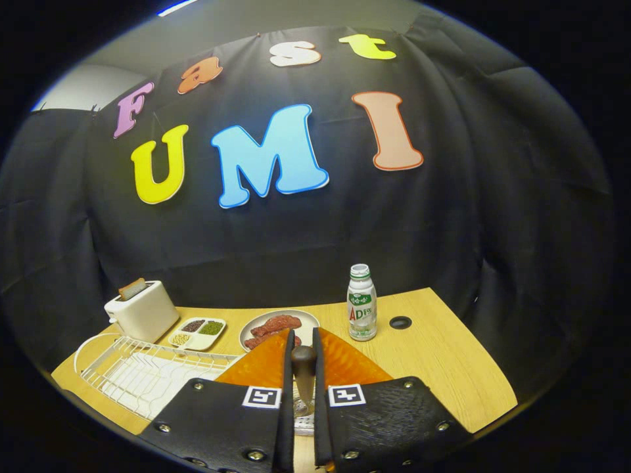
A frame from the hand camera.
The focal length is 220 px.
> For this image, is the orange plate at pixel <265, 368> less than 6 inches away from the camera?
Yes
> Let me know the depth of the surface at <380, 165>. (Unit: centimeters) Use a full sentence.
The surface at <380, 165> has a depth from the camera of 54.0 centimeters.
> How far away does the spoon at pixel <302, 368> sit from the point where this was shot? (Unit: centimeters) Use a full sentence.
The z-distance from the camera to the spoon at pixel <302, 368> is 9.5 centimeters.
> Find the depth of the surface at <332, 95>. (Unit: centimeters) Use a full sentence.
The camera sees the surface at <332, 95> at a depth of 50.4 centimeters.
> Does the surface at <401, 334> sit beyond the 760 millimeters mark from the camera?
No
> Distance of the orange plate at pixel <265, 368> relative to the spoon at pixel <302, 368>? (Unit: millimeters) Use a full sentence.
The real-world distance between the spoon at pixel <302, 368> and the orange plate at pixel <265, 368> is approximately 22 millimeters.
